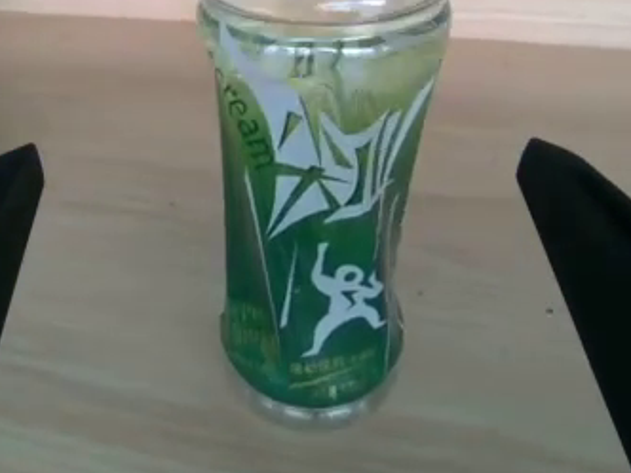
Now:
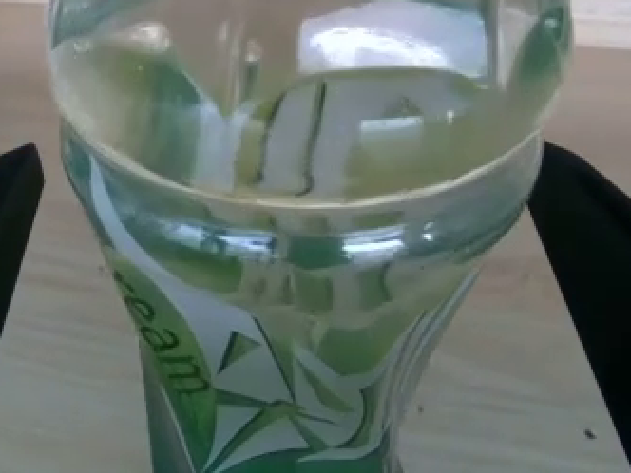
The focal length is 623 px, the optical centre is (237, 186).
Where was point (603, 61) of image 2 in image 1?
[594, 58]
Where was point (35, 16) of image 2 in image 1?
[107, 25]
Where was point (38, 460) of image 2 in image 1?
[133, 324]
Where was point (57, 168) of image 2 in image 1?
[134, 136]
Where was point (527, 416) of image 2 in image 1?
[505, 303]
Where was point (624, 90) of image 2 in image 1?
[609, 79]
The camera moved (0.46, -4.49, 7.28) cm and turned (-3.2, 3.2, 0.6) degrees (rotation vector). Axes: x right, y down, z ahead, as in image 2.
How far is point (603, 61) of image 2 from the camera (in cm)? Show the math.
Same point in image 1: (594, 58)
Lens distortion: small
With the camera's turn undone = (594, 58) rotated by (3.2, -3.2, -0.6) degrees = (552, 22)
Shift in x = 552 - 603 = -51 px
Pixels from centre = 552 - 237 = 315 px
Depth = (focal length * move right - pixels from centre * move ahead) / shift = (623 * 0.46 - 315 * 7.28) / (-51) = (286.58 - 2293.2) / (-51) = -2006.62 / (-51) = 39.3 cm
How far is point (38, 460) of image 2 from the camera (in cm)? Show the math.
Same point in image 1: (133, 324)
Lens distortion: small
With the camera's turn undone = (133, 324) rotated by (3.2, -3.2, -0.6) degrees = (99, 290)
Shift in y = 290 - 460 = -170 px
Pixels from centre = 290 - 186 = 104 px
Depth = (focal length * move down - pixels from centre * move ahead) / shift = (623 * (-4.49) - 104 * 7.28) / (-170) = (-2797.27 - 757.12) / (-170) = -3554.39 / (-170) = 20.9 cm
